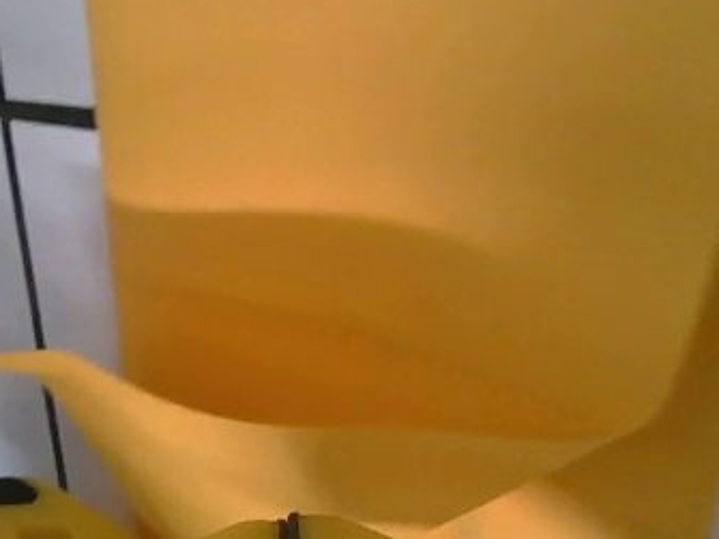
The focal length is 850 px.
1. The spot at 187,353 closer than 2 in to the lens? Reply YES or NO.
NO
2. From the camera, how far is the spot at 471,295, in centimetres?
about 9.9 cm
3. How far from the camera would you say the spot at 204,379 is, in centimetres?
about 13.6 cm
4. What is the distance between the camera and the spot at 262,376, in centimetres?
about 12.7 cm
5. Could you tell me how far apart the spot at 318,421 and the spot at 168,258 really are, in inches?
about 1.4 in
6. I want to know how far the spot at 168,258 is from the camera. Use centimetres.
about 13.3 cm
